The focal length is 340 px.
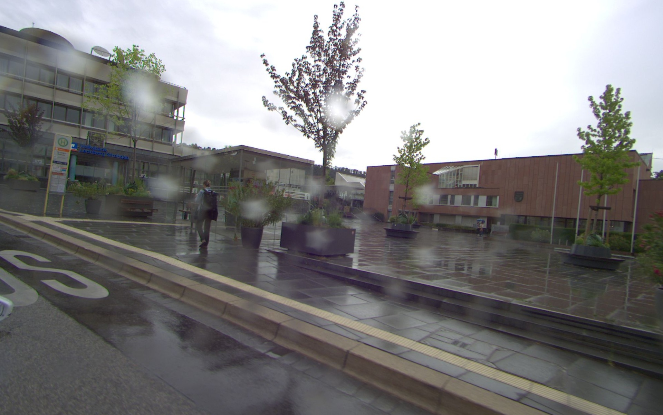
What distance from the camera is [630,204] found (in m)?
33.0

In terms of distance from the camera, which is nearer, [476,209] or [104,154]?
[104,154]

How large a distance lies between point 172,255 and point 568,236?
38758 mm

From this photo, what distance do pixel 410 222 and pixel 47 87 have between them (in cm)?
4161

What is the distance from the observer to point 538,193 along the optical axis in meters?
39.0

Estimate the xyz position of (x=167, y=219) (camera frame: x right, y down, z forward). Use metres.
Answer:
(-7.93, 0.12, 16.36)

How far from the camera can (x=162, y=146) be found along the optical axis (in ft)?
145

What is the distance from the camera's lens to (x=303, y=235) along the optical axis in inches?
353

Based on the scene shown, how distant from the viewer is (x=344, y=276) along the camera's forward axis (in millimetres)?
7452

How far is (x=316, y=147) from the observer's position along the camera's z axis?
9.36 metres

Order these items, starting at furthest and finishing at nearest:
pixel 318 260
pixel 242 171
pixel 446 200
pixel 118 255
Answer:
1. pixel 446 200
2. pixel 242 171
3. pixel 318 260
4. pixel 118 255

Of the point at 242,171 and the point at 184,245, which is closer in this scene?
the point at 184,245

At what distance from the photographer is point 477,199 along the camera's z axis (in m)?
59.1

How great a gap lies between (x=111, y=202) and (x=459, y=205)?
50961 mm

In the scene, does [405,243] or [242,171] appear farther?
[405,243]

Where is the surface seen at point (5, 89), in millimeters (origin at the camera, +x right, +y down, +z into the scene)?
(-32892, -12312, 34228)

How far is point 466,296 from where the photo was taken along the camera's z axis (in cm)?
610

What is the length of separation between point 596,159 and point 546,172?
28105 mm

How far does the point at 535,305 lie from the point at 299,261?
505 cm

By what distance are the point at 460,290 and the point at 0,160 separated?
138ft

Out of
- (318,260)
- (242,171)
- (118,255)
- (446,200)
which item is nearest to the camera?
(118,255)

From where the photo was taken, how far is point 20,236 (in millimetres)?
8717

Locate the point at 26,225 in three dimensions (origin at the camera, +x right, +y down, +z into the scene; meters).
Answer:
(-8.58, 0.23, 9.54)
